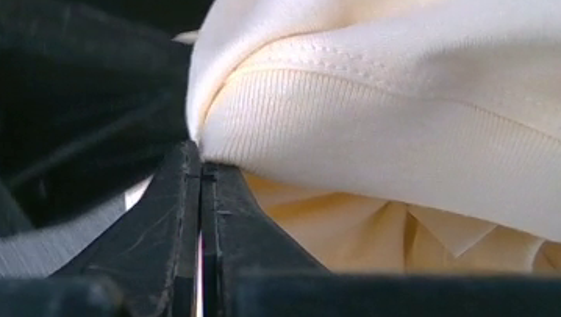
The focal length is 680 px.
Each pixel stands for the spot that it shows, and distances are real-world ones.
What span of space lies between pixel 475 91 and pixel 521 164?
0.02 metres

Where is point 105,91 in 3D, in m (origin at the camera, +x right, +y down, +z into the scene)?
(-0.043, -0.016, 0.161)

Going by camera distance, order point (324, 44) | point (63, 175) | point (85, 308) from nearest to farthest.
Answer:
1. point (85, 308)
2. point (324, 44)
3. point (63, 175)

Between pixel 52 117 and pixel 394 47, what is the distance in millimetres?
84

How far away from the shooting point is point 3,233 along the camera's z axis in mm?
172

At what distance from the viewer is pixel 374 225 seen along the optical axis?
0.18 meters

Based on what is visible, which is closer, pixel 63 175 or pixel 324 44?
pixel 324 44

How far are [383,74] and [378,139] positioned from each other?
0.02m

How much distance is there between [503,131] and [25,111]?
0.11 meters

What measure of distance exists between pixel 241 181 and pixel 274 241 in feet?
0.10

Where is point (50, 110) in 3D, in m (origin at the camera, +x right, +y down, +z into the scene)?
(-0.056, -0.012, 0.160)

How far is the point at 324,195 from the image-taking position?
16.8 centimetres

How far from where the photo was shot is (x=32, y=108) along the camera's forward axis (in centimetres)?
15.8

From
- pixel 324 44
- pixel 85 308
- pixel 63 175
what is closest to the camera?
pixel 85 308

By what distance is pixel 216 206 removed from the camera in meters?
0.11

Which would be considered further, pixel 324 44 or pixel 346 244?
pixel 346 244

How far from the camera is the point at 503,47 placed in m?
0.14

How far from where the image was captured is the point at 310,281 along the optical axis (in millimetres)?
36

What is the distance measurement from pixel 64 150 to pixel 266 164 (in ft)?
0.19

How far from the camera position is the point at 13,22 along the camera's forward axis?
5.27 inches

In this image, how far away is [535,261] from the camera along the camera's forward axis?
0.597 feet

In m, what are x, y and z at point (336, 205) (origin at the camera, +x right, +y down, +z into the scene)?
(0.013, 0.011, 0.171)

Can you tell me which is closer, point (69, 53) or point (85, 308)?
point (85, 308)
